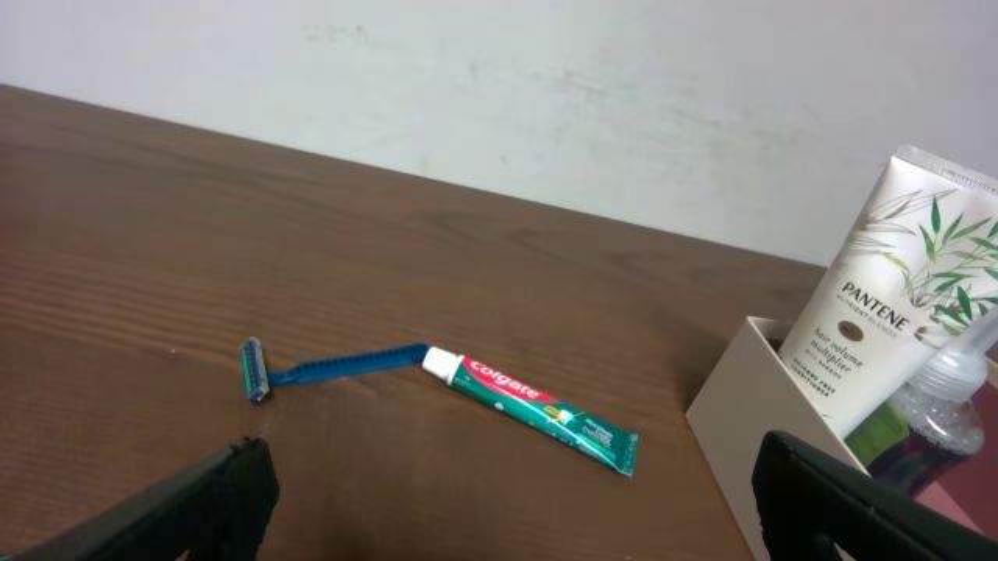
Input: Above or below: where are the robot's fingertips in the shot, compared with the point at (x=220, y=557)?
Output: above
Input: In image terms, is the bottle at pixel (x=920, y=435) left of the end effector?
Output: no
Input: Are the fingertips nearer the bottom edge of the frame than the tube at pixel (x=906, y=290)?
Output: yes
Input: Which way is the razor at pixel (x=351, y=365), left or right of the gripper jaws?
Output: left
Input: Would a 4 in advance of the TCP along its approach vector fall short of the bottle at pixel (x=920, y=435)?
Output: yes
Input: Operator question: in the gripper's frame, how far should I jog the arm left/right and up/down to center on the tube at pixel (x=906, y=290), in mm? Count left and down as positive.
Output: [-188, 34]
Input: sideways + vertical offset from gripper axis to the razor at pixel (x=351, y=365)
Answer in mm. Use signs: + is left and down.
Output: [97, 117]
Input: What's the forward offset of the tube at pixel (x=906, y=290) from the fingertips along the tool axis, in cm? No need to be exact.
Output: 14
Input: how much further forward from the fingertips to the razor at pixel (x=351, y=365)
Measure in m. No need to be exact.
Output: 0.20
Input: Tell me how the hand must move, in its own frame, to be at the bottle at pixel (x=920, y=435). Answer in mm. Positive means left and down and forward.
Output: [-212, 110, 124]
